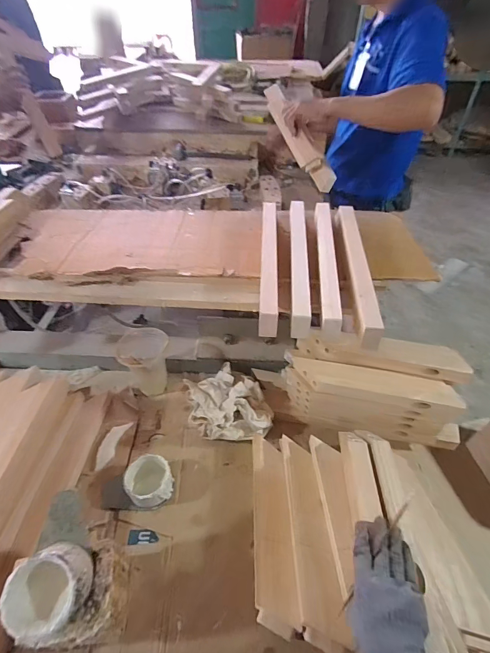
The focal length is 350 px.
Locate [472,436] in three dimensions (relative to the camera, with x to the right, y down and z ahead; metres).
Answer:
(0.847, 0.411, 1.303)

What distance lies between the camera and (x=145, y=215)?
35.64 inches

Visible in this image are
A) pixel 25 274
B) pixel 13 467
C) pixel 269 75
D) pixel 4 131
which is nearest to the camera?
pixel 13 467

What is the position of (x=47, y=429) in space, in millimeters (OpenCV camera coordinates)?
(-364, 191, 644)

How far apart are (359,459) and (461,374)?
26.7 cm

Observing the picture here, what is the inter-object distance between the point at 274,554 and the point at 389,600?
0.21m

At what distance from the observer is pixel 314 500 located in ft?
1.90

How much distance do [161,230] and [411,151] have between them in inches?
30.91

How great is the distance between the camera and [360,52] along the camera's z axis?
101.9cm

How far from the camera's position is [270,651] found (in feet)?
1.70

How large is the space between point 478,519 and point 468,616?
997 mm

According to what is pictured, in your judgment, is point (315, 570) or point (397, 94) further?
point (397, 94)

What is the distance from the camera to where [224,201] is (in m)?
1.26

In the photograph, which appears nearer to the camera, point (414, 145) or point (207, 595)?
point (207, 595)

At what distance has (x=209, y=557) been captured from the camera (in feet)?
1.95

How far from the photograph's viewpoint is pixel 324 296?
0.60 metres

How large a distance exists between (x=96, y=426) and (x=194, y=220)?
536mm

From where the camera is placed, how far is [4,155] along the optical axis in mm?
1571

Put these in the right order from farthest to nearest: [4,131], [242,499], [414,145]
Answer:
[4,131], [414,145], [242,499]

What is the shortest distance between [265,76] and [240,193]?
4.183 feet

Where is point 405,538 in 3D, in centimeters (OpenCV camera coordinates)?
(21.3, 28.1, 46.3)

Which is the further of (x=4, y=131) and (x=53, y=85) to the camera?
(x=53, y=85)

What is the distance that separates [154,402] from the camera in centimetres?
80.5
